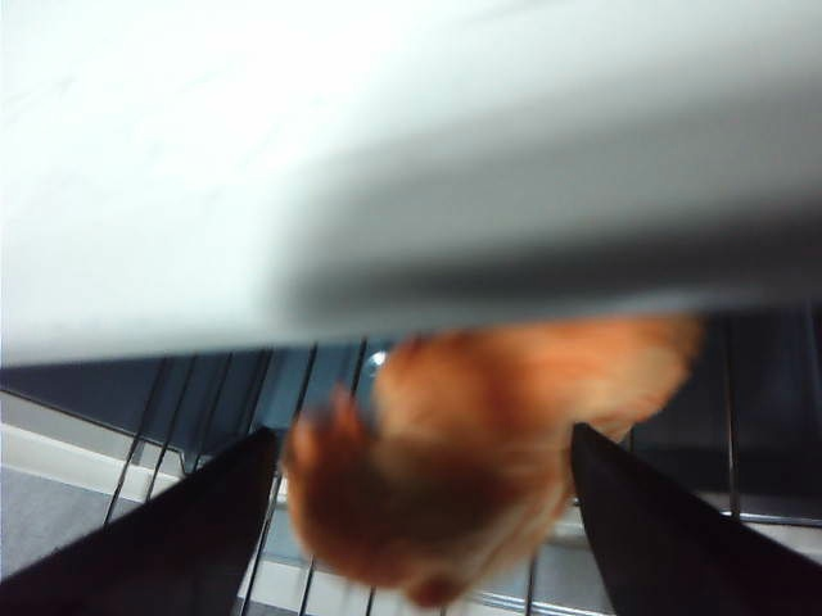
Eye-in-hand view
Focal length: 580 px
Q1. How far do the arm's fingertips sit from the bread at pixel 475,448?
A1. 0.013m.

